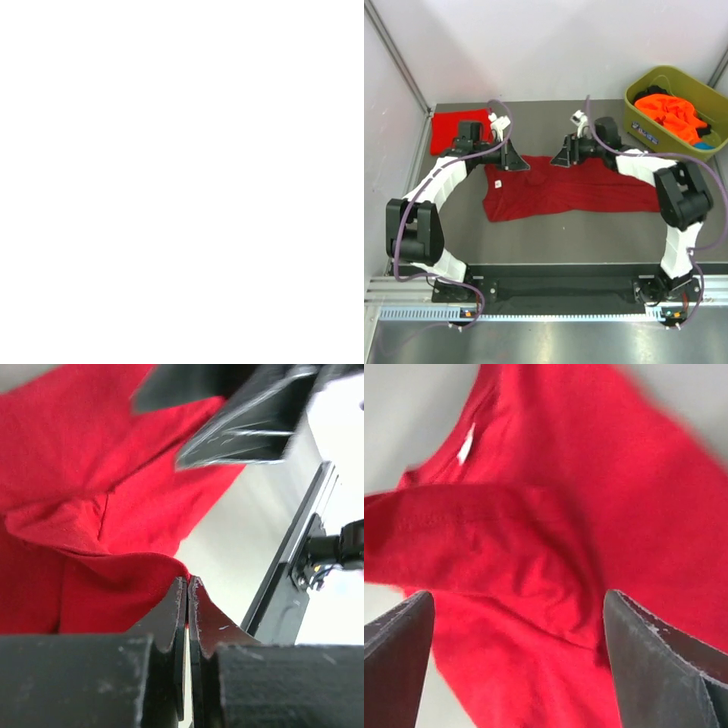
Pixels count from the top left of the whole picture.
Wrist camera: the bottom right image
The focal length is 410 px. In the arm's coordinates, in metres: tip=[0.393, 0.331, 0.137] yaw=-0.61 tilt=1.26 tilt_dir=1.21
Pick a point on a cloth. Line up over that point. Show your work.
Cloth: at (540, 638)
Going straight down, the gripper lands at: (631, 628)
Gap right in the image ≈ -0.061 m
Gap up in the image ≈ -0.004 m
Image right, in the arm's axes = (cos(yaw), sin(yaw)) = (cos(-0.61), sin(-0.61)) = (0.820, -0.573)
Image up, in the arm's axes = (-sin(yaw), cos(yaw)) = (0.573, 0.820)
Move = gap right · image right + gap up · image up = -0.061 · (0.820, -0.573) + (-0.004) · (0.573, 0.820) = (-0.052, 0.032) m
Goal = tip + move = (0.393, 0.331) + (-0.052, 0.032) = (0.341, 0.363) m
Length of the move = √((-0.052)² + 0.032²) = 0.061 m
Lined up already (within 0.02 m)? 0.061 ≥ 0.02, so no
